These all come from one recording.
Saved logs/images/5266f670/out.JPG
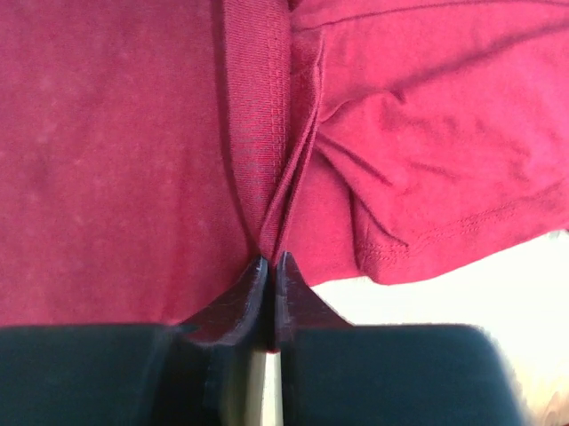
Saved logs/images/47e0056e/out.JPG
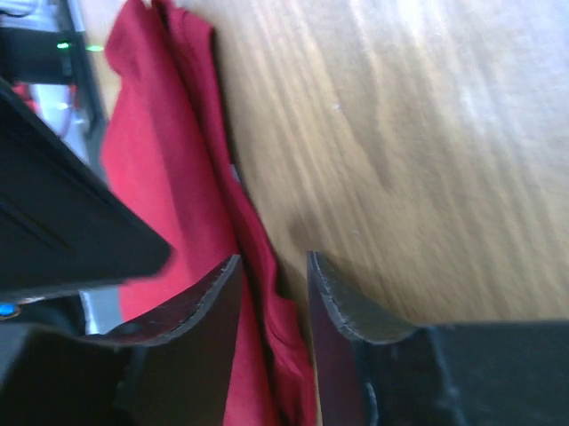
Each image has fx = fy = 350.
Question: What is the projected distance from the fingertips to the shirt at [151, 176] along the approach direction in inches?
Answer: The shirt at [151, 176] is 3.8 inches ahead.

